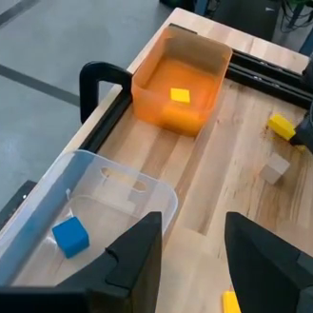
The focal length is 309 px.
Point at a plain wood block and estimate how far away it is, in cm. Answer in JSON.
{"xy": [276, 168], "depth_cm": 44.7}
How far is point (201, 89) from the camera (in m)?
0.56
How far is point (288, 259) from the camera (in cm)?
7.1
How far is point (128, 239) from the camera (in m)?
0.08
